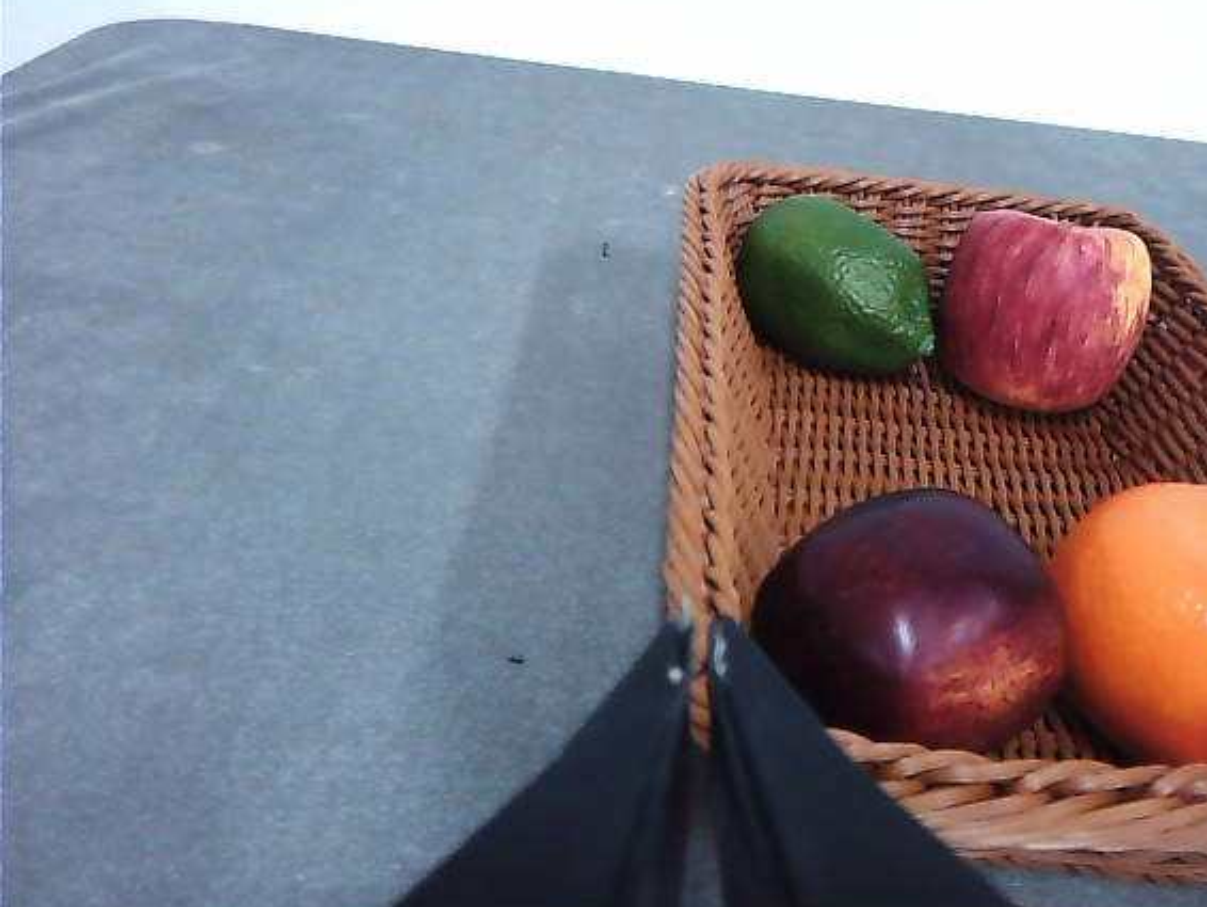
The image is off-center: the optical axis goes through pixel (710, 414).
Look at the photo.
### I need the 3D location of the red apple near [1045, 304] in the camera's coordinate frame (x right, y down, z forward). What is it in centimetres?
(11.4, -3.7, 32.8)

